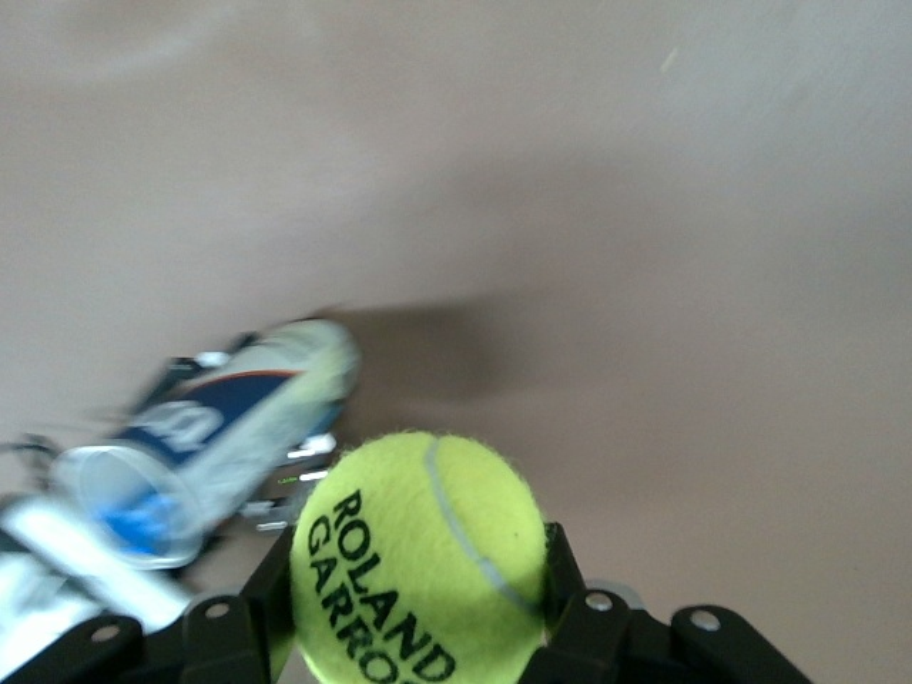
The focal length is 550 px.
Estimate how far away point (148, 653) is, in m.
0.105
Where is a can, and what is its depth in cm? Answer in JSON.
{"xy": [185, 463], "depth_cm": 27.3}
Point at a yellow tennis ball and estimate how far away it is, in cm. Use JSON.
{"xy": [419, 547], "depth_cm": 11.0}
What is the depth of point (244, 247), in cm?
44.8
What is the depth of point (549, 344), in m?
0.410
